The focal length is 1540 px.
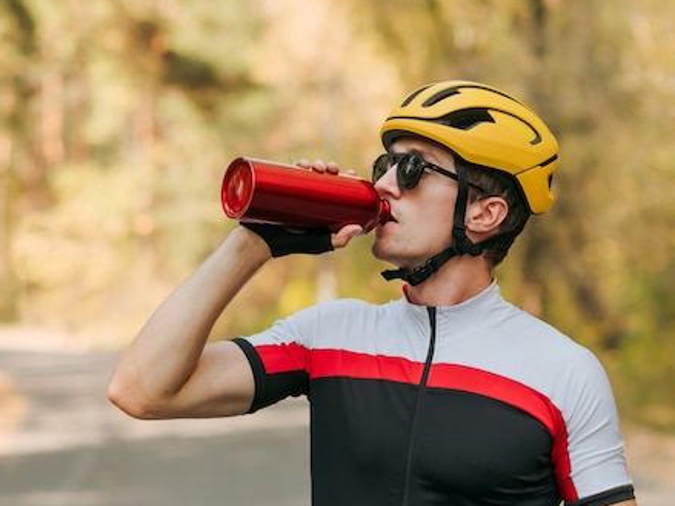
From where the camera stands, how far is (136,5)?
22719 millimetres

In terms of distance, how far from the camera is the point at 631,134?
2289 centimetres

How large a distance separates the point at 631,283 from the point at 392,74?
868 cm

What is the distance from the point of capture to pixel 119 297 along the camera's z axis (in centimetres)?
6007

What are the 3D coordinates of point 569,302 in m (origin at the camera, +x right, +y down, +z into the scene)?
(4.39, 0.93, 28.96)

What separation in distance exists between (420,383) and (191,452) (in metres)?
14.4

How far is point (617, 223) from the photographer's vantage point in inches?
932

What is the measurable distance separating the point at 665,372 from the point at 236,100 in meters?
7.81

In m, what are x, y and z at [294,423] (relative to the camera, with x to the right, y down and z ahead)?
(-0.60, 2.39, 21.58)

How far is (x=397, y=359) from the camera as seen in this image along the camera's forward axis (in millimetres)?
3033

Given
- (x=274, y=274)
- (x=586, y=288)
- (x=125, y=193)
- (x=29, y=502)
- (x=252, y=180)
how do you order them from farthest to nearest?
1. (x=125, y=193)
2. (x=274, y=274)
3. (x=586, y=288)
4. (x=29, y=502)
5. (x=252, y=180)

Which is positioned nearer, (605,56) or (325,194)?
(325,194)

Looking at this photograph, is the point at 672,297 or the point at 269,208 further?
the point at 672,297

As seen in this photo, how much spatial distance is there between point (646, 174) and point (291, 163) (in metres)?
18.9

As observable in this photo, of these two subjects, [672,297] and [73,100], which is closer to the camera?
[672,297]

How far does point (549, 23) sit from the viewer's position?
79.0 ft

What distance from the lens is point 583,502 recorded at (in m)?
2.92

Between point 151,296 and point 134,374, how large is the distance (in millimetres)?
53958

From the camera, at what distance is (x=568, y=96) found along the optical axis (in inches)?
896

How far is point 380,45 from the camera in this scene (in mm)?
27125

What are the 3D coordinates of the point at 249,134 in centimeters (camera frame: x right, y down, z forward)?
(-277, -375, 4878)

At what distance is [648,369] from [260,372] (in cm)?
2112

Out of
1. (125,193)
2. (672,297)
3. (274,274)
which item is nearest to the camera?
(672,297)
